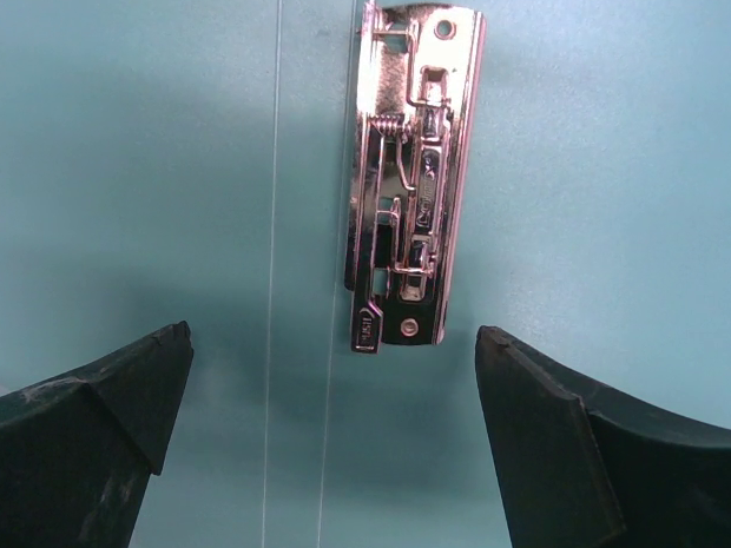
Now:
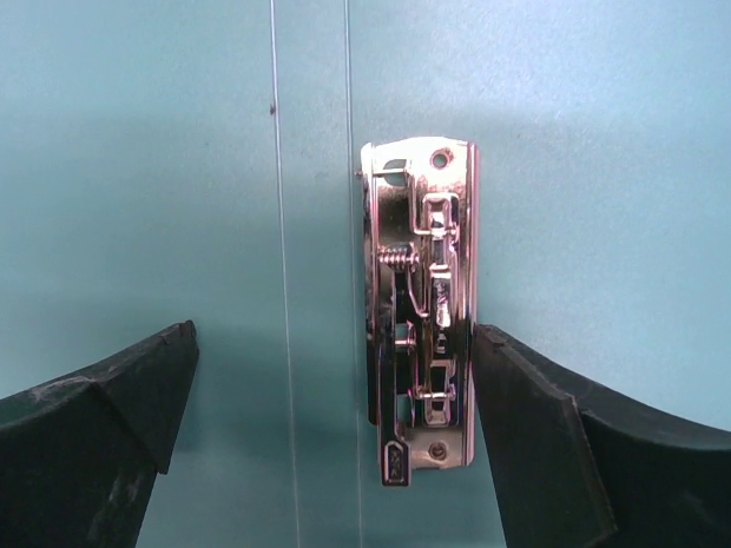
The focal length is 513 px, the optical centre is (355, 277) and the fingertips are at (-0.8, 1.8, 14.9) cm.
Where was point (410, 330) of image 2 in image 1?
[395, 203]
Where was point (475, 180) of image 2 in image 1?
[478, 56]
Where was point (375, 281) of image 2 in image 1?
[365, 143]
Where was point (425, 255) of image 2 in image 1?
[417, 127]
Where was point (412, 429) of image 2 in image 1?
[386, 301]
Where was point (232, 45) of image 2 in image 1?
out of view
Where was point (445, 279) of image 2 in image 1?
[435, 152]
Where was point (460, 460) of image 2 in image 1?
[429, 338]
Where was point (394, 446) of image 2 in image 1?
[366, 312]
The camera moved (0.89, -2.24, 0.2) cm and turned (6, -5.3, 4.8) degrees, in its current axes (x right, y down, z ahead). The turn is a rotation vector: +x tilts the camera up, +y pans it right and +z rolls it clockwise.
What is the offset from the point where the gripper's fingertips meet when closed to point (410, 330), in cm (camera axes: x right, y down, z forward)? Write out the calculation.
Match in image 1: (395, 203)
Lens distortion: small
Without the rotation = (395, 203) rotated by (-6, 5.3, -4.8) degrees = (438, 252)
Parallax in y = 252 − 330 = -78 px
Pixels from centre = 252 − 277 = -25 px
Depth = (focal length × move down − pixels from centre × move ahead) ÷ parallax = (513 × (-2.24) − (-25) × 0.2) ÷ (-78) = (-1149.12 − (-5)) ÷ (-78) = -1144.12 ÷ (-78) = 14.7 cm
Right of the camera = (x − centre x) × depth ÷ focal length = (410 − 355) × 14.7 ÷ 513 = 1.6 cm
Down from the camera = (y − centre y) × depth ÷ focal length = (330 − 277) × 14.7 ÷ 513 = 1.5 cm
From the fingertips = (right, down, depth) − fingertips = (1.6, 1.5, 14.7) − (-0.8, 1.8, 14.9) = (2.4, -0.3, -0.2) cm
Would the fingertips close on that exact spot? maybe
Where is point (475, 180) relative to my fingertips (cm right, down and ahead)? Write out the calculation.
Match in image 1: (478, 56)
Lens distortion: small
Without the rotation = (478, 56) rotated by (-6, 5.3, -4.8) degrees = (507, 101)
Parallax in y = 101 − 180 = -79 px
Pixels from centre = 101 − 277 = -176 px
Depth = (focal length × move down − pixels from centre × move ahead) ÷ parallax = (513 × (-2.24) − (-176) × 0.2) ÷ (-79) = (-1149.12 − (-35.2)) ÷ (-79) = -1113.92 ÷ (-79) = 14.1 cm
Right of the camera = (x − centre x) × depth ÷ focal length = (475 − 355) × 14.1 ÷ 513 = 3.3 cm
Down from the camera = (y − centre y) × depth ÷ focal length = (180 − 277) × 14.1 ÷ 513 = -2.7 cm
From the fingertips = (right, down, depth) − fingertips = (3.3, -2.7, 14.1) − (-0.8, 1.8, 14.9) = (4.1, -4.5, -0.8) cm
Would the fingertips close on that exact spot? no
